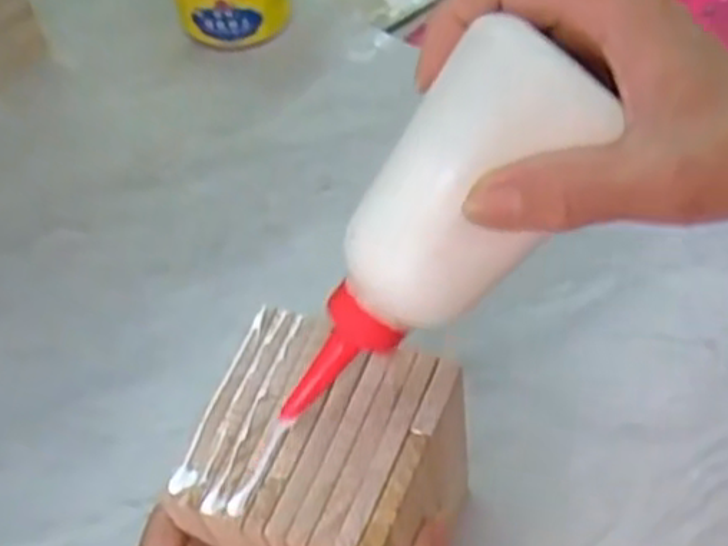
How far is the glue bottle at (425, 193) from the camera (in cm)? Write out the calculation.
Edge pixels: (568, 52), (284, 425)
True size ≈ 15.3 cm
Size in pixels = √((568 - 284)² + (425 - 52)²) = 469 px
Focal length ≈ 920 px
Distance from the camera = focal length · true size / size in pixels = 920 · 15.3 / 469 = 30.0 cm
